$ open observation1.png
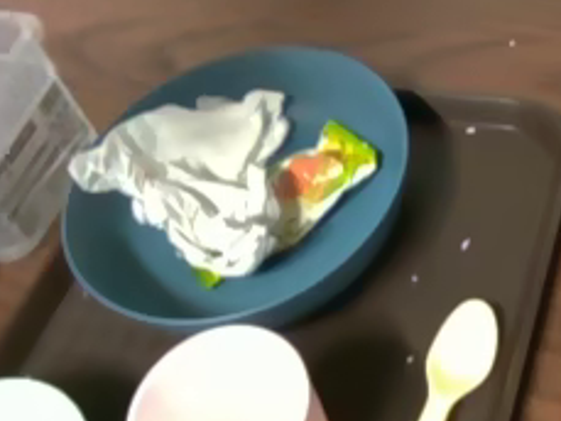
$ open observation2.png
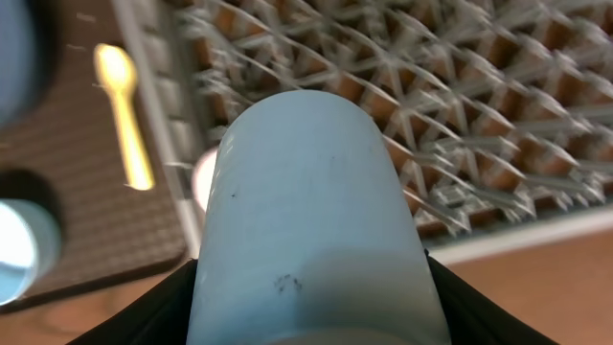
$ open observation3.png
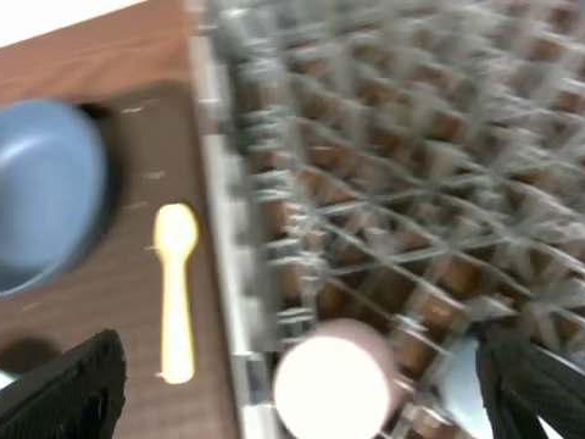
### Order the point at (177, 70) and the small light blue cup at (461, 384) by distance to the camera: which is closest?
The small light blue cup at (461, 384) sits closer.

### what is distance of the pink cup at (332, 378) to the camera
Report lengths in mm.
Around 207mm.

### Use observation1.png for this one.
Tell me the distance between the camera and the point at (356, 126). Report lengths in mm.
The depth is 493mm.

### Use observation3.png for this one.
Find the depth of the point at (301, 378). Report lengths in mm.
I'd estimate 212mm.

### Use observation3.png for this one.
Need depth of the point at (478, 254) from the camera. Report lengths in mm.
324mm.

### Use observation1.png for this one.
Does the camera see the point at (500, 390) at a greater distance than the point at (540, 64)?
No

